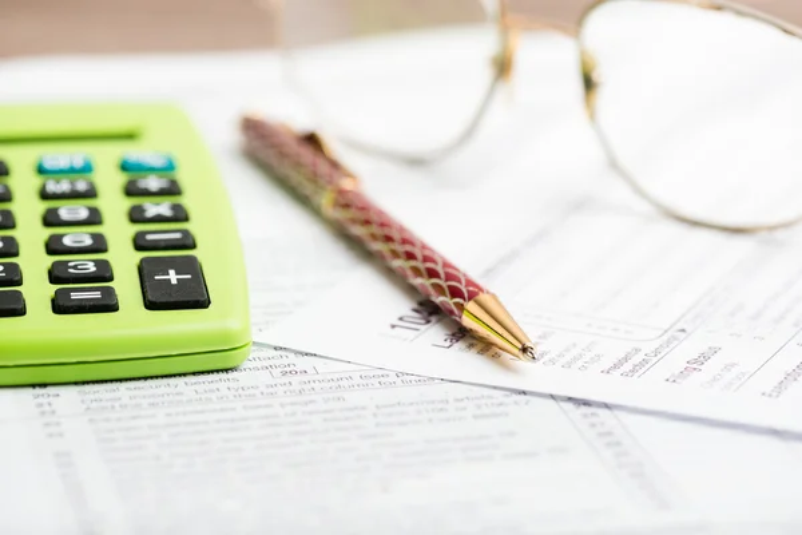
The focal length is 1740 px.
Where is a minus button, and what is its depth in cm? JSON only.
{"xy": [163, 240], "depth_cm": 42.1}
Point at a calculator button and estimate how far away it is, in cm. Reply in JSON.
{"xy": [173, 284], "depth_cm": 40.5}
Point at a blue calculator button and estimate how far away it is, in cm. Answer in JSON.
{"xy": [64, 165], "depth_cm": 45.1}
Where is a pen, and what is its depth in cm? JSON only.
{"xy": [381, 230], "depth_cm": 45.2}
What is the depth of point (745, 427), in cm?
38.4
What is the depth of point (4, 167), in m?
0.448
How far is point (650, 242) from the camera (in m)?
0.475
